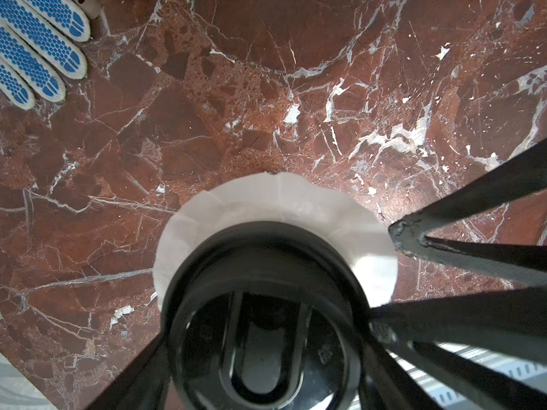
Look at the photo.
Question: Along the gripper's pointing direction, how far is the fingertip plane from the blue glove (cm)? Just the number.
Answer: 22.5

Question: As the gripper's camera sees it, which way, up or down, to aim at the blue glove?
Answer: up

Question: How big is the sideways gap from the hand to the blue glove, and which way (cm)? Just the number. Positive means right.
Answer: -25.8

